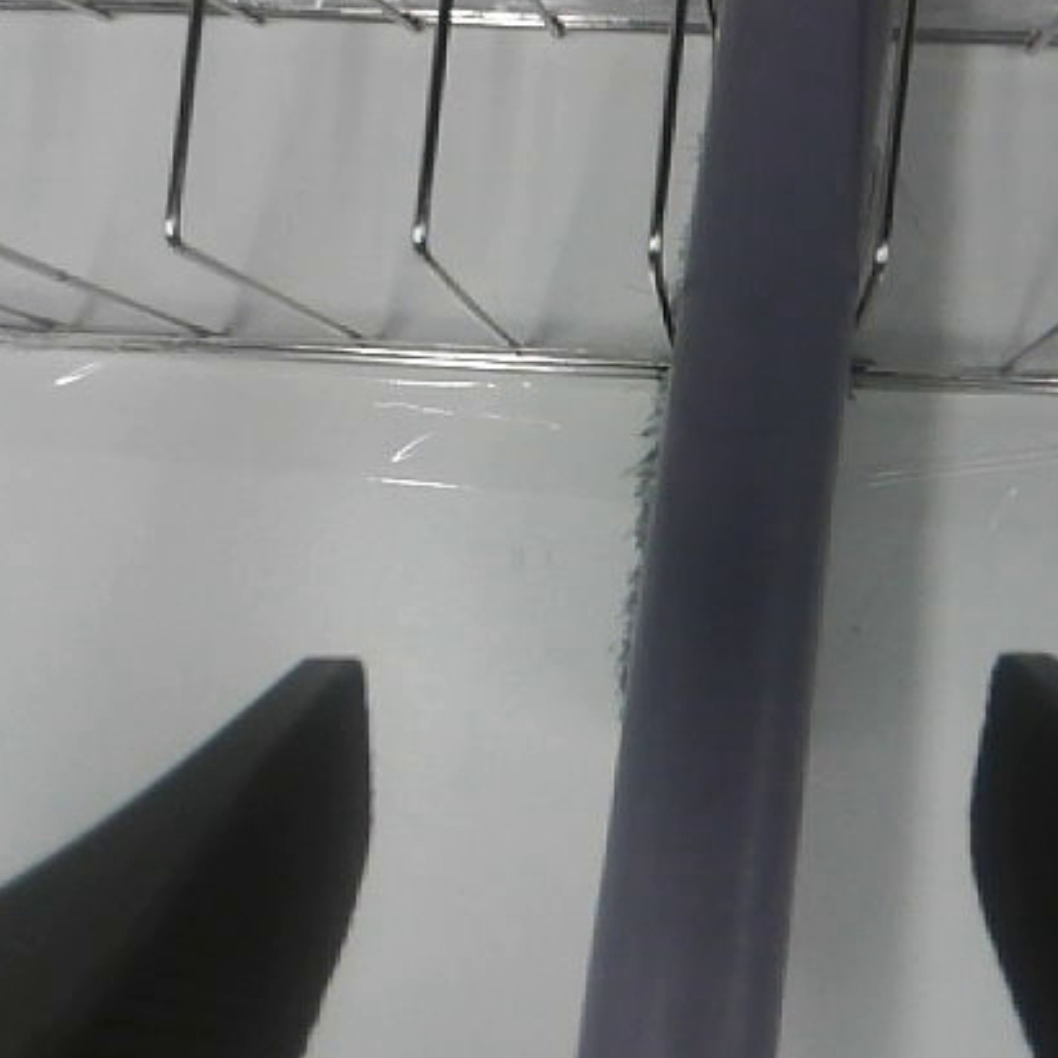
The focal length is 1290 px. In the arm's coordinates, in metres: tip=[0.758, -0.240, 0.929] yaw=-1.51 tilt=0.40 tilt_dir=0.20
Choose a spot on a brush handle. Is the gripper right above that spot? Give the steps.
Brush handle: pixel (747, 514)
Spot straight below the gripper: (690, 630)
Gap right in the image ≈ 0.009 m
Gap up in the image ≈ 0.018 m
Image right, in the arm's axes = (cos(yaw), sin(yaw)) = (cos(-1.51), sin(-1.51)) = (0.061, -0.998)
Image up, in the arm's axes = (-sin(yaw), cos(yaw)) = (0.998, 0.061)
Move = gap right * image right + gap up * image up = 0.009 * (0.061, -0.998) + 0.018 * (0.998, 0.061) = (0.019, -0.008) m
New position = tip + move = (0.758, -0.240) + (0.019, -0.008) = (0.777, -0.248) m
Distance to move = sqrt(0.019^2 + (-0.008)^2) = 0.021 m
Lined up (within 0.02 m)? 0.021 >= 0.02, so no
